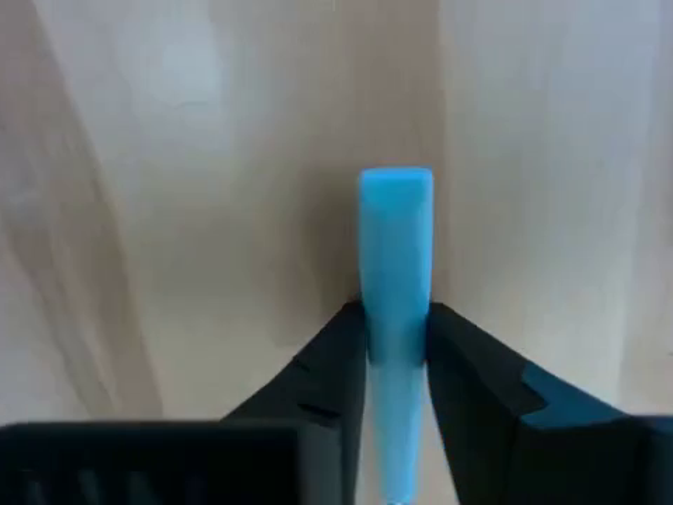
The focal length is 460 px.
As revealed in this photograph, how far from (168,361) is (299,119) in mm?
67

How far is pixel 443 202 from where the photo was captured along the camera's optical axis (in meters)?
0.103

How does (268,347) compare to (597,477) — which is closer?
(597,477)

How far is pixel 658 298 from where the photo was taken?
0.113 m

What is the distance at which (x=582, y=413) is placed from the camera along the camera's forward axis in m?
0.059

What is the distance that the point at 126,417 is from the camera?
4.76 inches

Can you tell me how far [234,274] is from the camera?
0.108 meters

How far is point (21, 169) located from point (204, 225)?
38mm

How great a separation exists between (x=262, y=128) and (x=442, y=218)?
0.044 metres

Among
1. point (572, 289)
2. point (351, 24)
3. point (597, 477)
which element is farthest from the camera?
point (572, 289)

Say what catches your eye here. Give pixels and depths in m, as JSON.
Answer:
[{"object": "pale-blue spoon handle", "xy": [394, 267], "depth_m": 0.092}]

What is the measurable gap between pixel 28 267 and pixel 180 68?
0.057 metres

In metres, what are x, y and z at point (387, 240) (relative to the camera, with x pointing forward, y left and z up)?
(0.090, -0.010, 0.002)

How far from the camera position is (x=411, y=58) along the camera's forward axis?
3.64 inches

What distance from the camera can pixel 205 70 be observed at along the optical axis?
9.3 centimetres

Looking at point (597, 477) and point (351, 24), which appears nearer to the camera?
point (597, 477)

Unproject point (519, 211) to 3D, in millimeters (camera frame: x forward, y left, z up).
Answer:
(104, -43, 10)

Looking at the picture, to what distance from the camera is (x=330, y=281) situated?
10.9cm
